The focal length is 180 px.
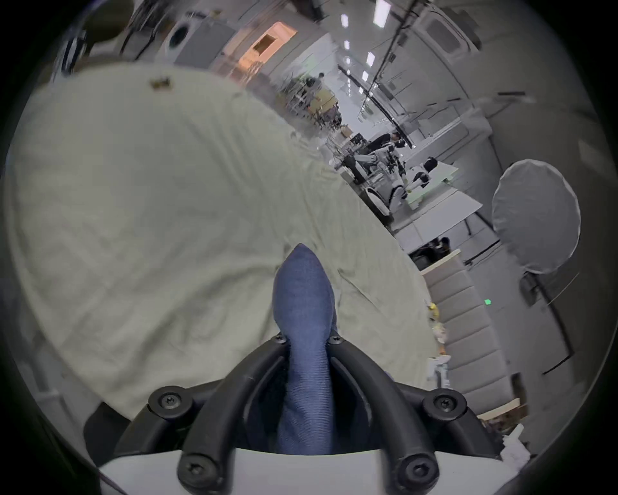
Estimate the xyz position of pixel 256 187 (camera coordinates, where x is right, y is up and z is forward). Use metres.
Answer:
(-0.106, 0.121, 0.345)

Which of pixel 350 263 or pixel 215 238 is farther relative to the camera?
pixel 350 263

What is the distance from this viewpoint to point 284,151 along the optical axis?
0.556m

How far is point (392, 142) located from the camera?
3.230 meters

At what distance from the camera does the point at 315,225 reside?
0.437 meters

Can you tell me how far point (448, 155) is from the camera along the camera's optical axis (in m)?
4.370

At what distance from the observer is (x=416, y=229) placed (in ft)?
10.117

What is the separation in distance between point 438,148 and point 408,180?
12.477 ft

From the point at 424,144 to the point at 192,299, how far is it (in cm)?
667.5

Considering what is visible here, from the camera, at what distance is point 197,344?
143 mm

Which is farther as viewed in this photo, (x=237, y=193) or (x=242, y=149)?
(x=242, y=149)

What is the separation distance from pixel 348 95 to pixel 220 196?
25.155ft

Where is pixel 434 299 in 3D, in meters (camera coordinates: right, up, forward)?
(0.881, -0.363, 1.068)

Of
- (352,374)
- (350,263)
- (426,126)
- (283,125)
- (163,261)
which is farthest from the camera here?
(426,126)

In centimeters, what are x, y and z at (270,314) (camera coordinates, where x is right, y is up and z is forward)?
(-5.0, -8.6, 22.6)

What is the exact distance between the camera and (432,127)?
490.0cm

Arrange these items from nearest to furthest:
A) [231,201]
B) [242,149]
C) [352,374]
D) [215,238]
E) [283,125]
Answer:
[352,374] < [215,238] < [231,201] < [242,149] < [283,125]

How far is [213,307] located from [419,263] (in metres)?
4.939

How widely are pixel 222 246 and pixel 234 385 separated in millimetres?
201

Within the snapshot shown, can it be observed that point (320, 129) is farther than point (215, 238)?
Yes

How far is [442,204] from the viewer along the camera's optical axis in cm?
288.9

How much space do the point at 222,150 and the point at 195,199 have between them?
16.8 centimetres

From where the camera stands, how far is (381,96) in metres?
5.237
